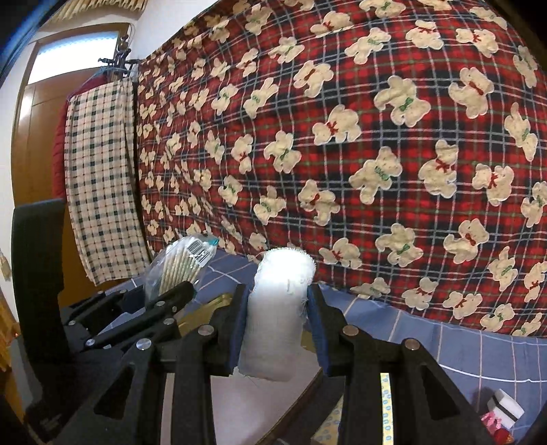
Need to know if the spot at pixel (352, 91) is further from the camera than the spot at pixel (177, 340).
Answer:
Yes.
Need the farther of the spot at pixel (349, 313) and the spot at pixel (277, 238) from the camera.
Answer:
spot at pixel (277, 238)
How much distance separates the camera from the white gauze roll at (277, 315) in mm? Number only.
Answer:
103
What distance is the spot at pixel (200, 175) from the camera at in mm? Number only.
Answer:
487
